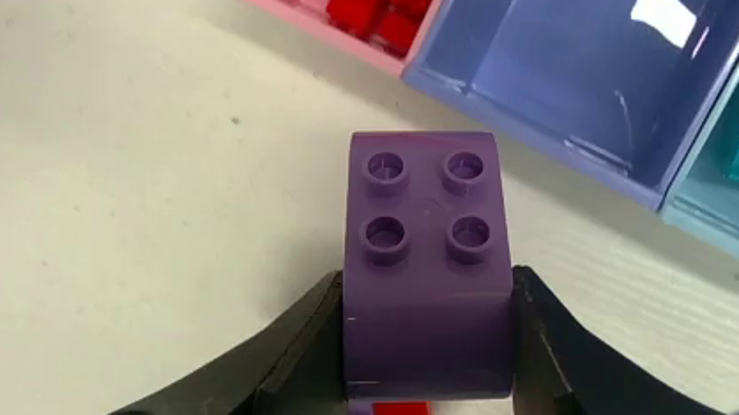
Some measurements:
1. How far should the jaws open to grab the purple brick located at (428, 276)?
About 3.2cm, judging by the image.
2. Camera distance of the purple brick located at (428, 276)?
Roughly 13.2cm from the viewpoint.
